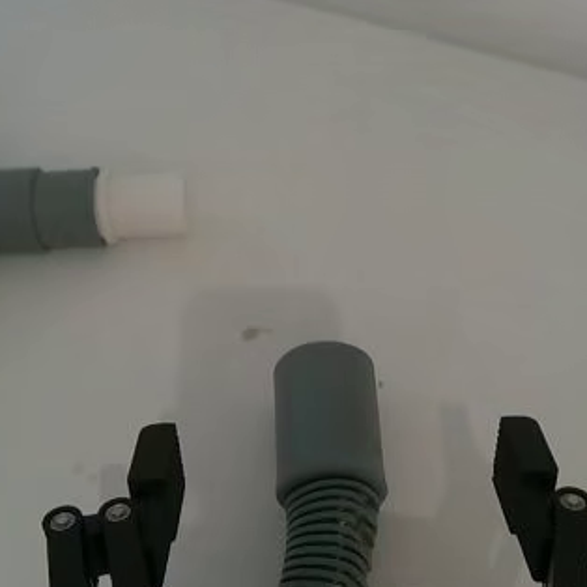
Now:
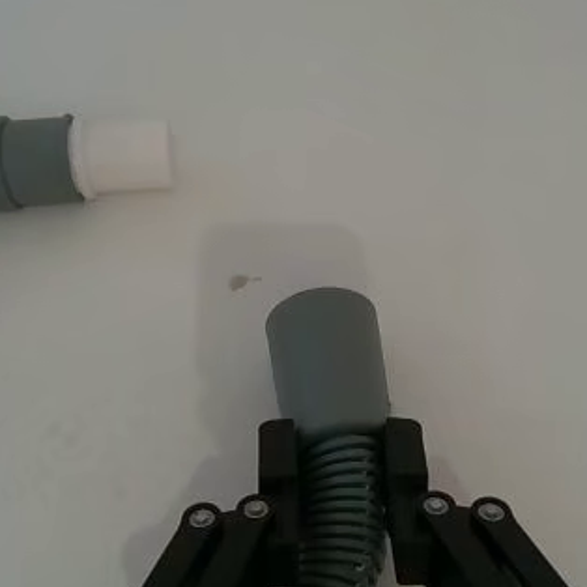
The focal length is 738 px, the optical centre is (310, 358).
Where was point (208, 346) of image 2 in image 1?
[219, 391]
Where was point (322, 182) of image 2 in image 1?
[330, 241]
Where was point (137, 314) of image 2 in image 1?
[152, 358]
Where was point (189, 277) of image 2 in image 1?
[203, 325]
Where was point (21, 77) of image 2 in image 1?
[50, 130]
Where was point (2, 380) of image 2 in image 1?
[21, 415]
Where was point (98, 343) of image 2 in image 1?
[114, 383]
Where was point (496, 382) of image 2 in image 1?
[488, 435]
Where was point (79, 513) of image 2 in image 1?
hidden
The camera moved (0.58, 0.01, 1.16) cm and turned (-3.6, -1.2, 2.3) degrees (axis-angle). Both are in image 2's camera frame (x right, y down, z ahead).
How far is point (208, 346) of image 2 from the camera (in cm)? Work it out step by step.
Same point in image 1: (219, 391)
Lens distortion: small
With the camera's turn undone = (219, 391) rotated by (3.6, 1.2, -2.3) degrees = (235, 348)
Parallax in x = 235 - 208 = 27 px
Pixels from centre = 235 - 310 = -75 px
Depth = (focal length * move right - pixels from centre * move ahead) / parallax = (738 * 0.58 - (-75) * 1.16) / 27 = (428.04 - (-87)) / 27 = 515.04 / 27 = 19.1 cm
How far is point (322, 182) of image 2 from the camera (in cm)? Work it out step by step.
Same point in image 1: (330, 241)
Lens distortion: small
With the camera's turn undone = (330, 241) rotated by (3.6, 1.2, -2.3) degrees = (340, 192)
Parallax in x = 340 - 322 = 18 px
Pixels from centre = 340 - 310 = 30 px
Depth = (focal length * move right - pixels from centre * move ahead) / parallax = (738 * 0.58 - 30 * 1.16) / 18 = (428.04 - 34.8) / 18 = 393.24 / 18 = 21.8 cm
